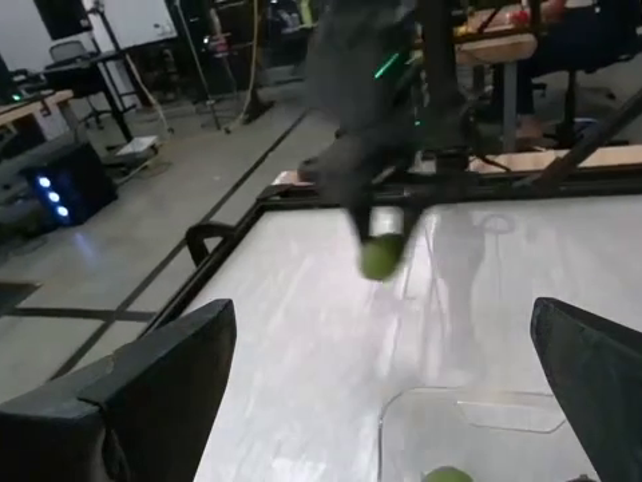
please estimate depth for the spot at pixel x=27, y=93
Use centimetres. Approximately 375.5 centimetres.
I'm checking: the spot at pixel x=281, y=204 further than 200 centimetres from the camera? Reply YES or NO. NO.
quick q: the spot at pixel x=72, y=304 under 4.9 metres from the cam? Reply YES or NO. YES.
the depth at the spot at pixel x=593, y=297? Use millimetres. Approximately 473 millimetres.
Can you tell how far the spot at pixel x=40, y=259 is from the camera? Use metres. Approximately 3.106 metres.
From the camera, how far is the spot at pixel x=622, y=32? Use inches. Approximately 73.3 inches.
